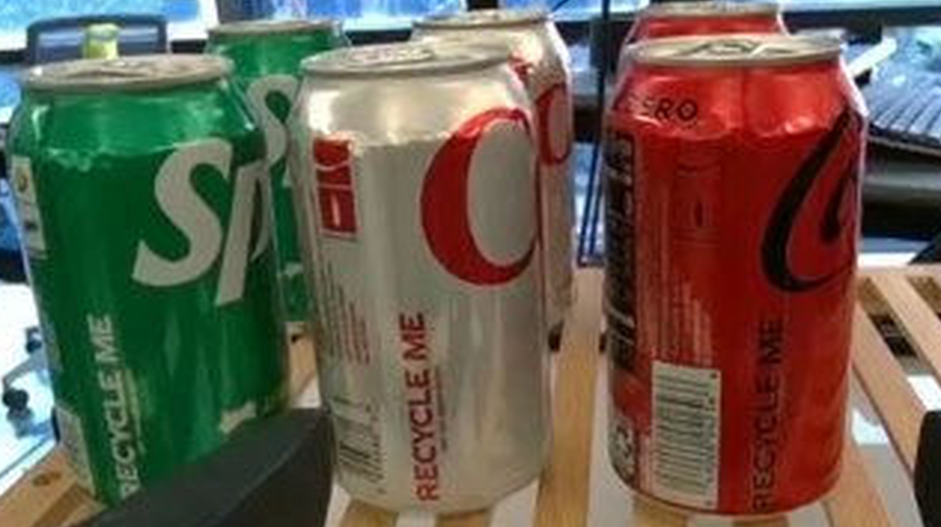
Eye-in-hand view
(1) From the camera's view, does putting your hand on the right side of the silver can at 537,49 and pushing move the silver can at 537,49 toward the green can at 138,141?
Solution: yes
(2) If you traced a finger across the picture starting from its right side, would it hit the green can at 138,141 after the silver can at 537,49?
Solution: yes
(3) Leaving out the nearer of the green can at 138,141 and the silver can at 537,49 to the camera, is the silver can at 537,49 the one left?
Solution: yes
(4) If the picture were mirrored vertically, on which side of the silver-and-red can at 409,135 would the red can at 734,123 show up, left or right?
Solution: right
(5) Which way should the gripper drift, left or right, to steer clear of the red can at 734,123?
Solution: left
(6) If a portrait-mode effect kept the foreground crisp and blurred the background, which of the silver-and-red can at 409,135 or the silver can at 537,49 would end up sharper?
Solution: the silver-and-red can
